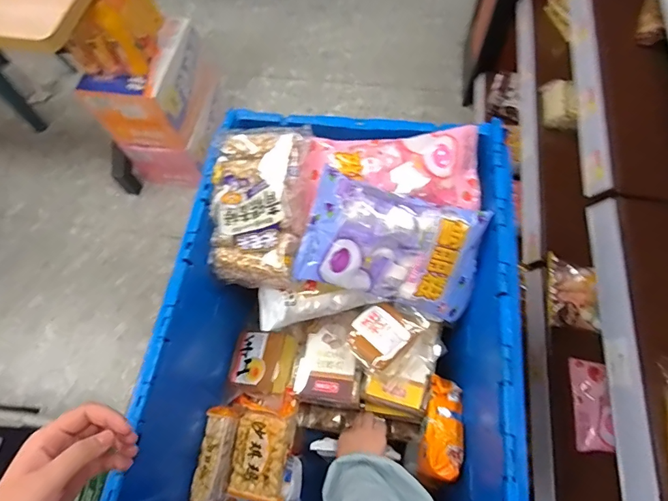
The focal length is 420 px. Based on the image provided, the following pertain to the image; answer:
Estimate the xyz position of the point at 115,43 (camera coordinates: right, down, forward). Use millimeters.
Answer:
(-595, -563, 1148)

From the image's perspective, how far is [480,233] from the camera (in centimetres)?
54.2

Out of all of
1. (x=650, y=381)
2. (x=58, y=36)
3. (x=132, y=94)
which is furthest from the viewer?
(x=132, y=94)

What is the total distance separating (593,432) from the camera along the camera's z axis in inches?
29.26

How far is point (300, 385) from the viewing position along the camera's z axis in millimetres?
619

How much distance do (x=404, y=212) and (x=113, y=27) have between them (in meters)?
1.04

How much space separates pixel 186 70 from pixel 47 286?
0.92m

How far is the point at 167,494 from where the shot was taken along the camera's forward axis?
0.52 metres

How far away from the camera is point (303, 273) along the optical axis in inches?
21.51

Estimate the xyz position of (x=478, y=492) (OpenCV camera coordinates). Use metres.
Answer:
(0.163, 0.274, 0.477)

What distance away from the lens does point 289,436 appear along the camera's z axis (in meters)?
0.61

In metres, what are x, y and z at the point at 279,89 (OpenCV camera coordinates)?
(-0.239, -0.705, 1.852)

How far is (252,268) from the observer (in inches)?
21.97

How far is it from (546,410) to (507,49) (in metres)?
1.22

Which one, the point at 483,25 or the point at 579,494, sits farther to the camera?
the point at 483,25

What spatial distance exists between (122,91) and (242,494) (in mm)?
1171

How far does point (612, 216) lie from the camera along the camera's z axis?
0.66 meters

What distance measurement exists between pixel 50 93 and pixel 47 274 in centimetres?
97.7

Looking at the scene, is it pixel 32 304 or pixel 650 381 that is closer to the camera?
pixel 650 381

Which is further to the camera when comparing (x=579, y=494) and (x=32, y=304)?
(x=32, y=304)

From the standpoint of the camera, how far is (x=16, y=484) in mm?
290

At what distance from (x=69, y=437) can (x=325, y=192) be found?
34.9 cm

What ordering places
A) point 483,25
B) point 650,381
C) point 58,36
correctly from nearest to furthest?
point 650,381 → point 58,36 → point 483,25
